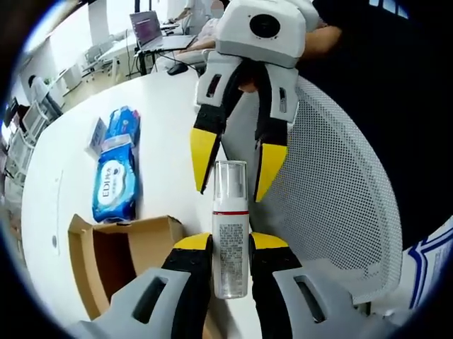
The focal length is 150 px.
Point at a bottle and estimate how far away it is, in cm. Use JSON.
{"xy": [230, 236], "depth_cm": 10.1}
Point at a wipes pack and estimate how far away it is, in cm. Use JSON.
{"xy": [114, 183], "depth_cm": 24.7}
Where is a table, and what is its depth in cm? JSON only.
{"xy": [166, 114], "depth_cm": 39.7}
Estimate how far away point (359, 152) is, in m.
0.150
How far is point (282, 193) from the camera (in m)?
0.265
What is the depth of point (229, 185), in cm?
11.2
